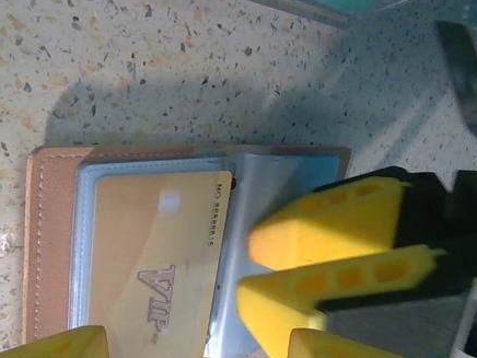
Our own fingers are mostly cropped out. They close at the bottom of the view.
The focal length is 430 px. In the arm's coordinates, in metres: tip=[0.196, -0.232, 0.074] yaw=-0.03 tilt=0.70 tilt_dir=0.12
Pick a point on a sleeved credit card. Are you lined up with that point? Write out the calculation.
Sleeved credit card: pixel (153, 277)
Spot straight below the gripper: (85, 254)
Error right in the image ≈ 0.023 m
Error up in the image ≈ -0.016 m
Image right, in the arm's axes = (cos(yaw), sin(yaw)) = (cos(-0.03), sin(-0.03)) = (1.000, -0.030)
Image up, in the arm's axes = (-sin(yaw), cos(yaw)) = (0.030, 1.000)
Move = error right * image right + error up * image up = 0.023 * (1.000, -0.030) + (-0.016) * (0.030, 1.000) = (0.023, -0.017) m
Goal = tip + move = (0.196, -0.232) + (0.023, -0.017) = (0.219, -0.249) m
Distance to move = sqrt(0.023^2 + (-0.017)^2) = 0.029 m
Lined up (within 0.02 m)? 0.029 >= 0.02, so no
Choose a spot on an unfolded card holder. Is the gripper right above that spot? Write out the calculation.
Unfolded card holder: pixel (50, 250)
Spot straight below the gripper: (85, 254)
Error right in the image ≈ -0.009 m
Error up in the image ≈ 0.003 m
Image right, in the arm's axes = (cos(yaw), sin(yaw)) = (cos(-0.03), sin(-0.03)) = (1.000, -0.030)
Image up, in the arm's axes = (-sin(yaw), cos(yaw)) = (0.030, 1.000)
Move = error right * image right + error up * image up = -0.009 * (1.000, -0.030) + 0.003 * (0.030, 1.000) = (-0.009, 0.003) m
Goal = tip + move = (0.196, -0.232) + (-0.009, 0.003) = (0.187, -0.229) m
Distance to move = sqrt((-0.009)^2 + 0.003^2) = 0.009 m
Lined up (within 0.02 m)? 0.009 < 0.02, so yes
